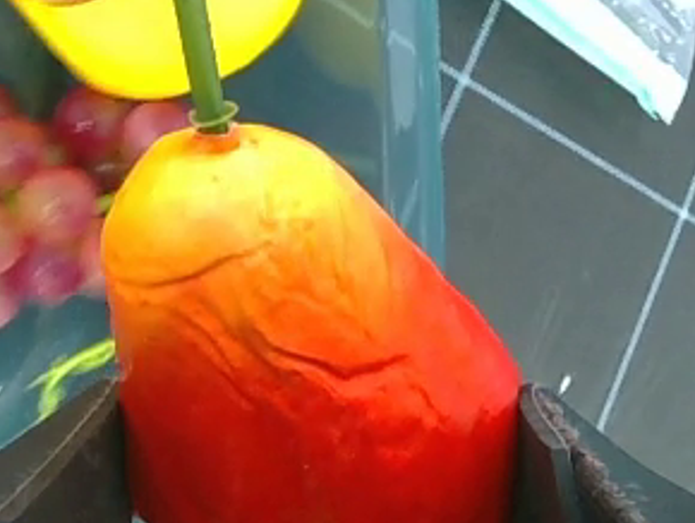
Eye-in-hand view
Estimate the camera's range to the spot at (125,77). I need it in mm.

245mm

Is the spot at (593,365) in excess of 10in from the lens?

Yes

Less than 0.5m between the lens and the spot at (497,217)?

Yes

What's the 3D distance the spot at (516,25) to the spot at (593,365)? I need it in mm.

126mm

